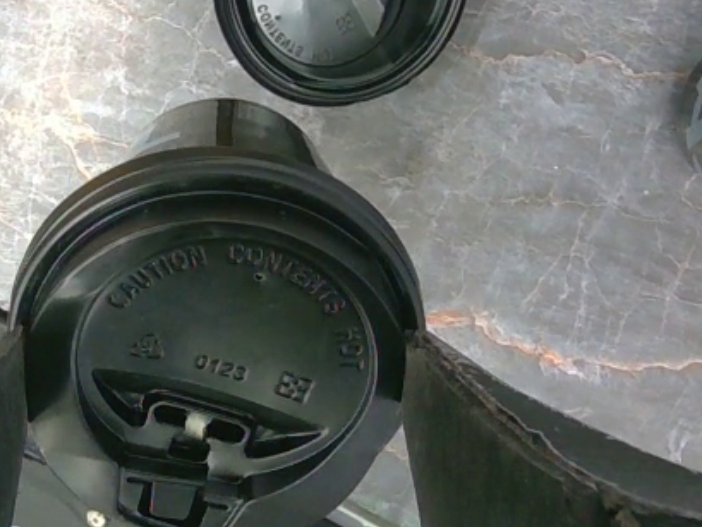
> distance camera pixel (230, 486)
~153 mm
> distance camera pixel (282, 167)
~137 mm
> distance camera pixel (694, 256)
~339 mm
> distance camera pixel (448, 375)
~122 mm
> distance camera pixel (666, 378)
~359 mm
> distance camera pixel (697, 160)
~292 mm
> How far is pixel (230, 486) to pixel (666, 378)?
~263 mm
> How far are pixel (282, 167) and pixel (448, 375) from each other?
~48 mm
